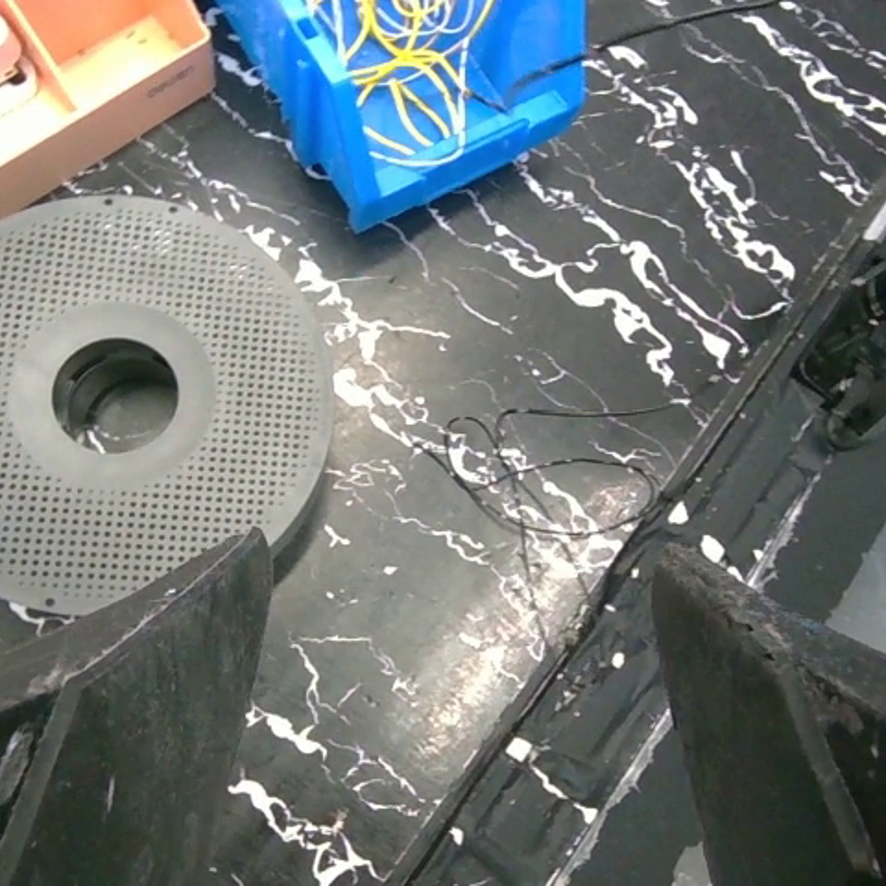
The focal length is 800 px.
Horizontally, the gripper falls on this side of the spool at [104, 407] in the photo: right
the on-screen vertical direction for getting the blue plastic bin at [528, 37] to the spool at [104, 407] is down
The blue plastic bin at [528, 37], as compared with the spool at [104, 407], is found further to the right in the image.
